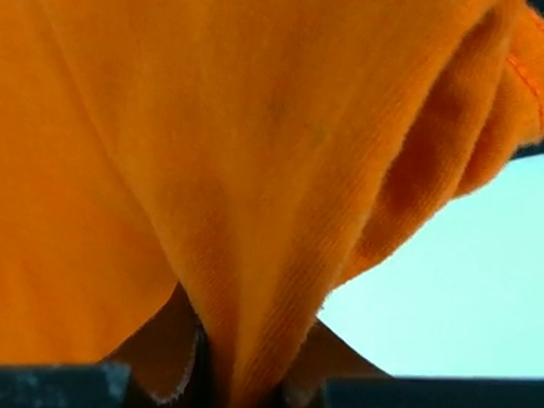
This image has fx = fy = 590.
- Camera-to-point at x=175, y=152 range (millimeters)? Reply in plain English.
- Seen from the camera, the point at x=175, y=152 lies at a depth of 101 mm.
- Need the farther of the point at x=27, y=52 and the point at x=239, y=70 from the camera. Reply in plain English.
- Of the point at x=27, y=52 and the point at x=239, y=70, the one with the larger depth is the point at x=27, y=52.
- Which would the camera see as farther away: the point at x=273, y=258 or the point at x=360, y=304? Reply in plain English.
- Checking the point at x=273, y=258 against the point at x=360, y=304, the farther from the camera turns out to be the point at x=360, y=304.
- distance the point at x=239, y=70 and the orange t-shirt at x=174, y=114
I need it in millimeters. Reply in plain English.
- From the point at x=239, y=70 to the orange t-shirt at x=174, y=114 it is 17 mm.
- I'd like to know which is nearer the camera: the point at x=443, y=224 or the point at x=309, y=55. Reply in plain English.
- From the camera's viewpoint, the closer of the point at x=443, y=224 and the point at x=309, y=55 is the point at x=309, y=55.
